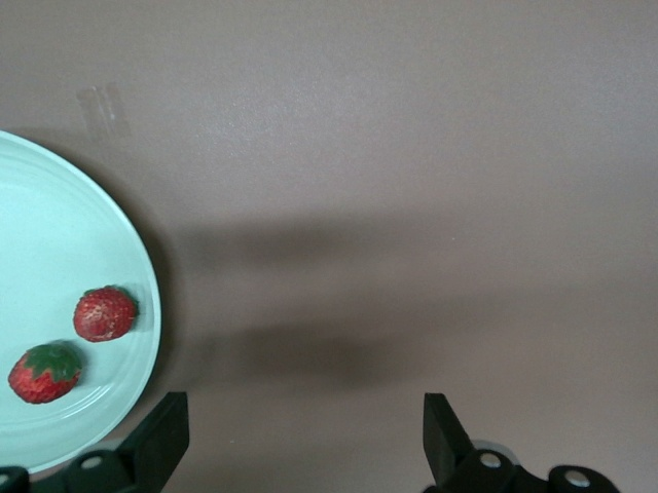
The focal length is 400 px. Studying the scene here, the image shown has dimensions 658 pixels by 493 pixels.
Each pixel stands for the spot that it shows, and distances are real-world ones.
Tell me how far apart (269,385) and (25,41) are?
0.241 m

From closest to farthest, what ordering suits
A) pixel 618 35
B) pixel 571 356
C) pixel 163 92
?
pixel 163 92
pixel 618 35
pixel 571 356

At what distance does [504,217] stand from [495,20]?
12.0 cm

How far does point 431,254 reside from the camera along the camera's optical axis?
0.846 feet

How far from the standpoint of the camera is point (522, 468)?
0.104 meters

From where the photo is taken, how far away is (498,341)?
0.274m

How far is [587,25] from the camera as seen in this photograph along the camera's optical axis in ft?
0.797

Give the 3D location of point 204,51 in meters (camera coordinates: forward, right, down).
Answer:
(0.223, -0.072, -0.112)

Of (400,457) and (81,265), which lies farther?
(400,457)

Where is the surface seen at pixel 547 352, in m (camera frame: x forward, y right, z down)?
(0.280, 0.152, 0.072)

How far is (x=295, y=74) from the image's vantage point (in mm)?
230

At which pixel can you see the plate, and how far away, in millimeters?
(62,236), 227 millimeters

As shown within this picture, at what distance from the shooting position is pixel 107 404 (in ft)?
0.778

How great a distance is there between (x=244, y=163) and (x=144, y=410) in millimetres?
170

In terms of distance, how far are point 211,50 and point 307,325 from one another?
6.79 inches

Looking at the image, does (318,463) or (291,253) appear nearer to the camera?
(291,253)

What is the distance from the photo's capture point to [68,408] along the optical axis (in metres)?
0.242

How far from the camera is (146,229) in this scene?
236 mm
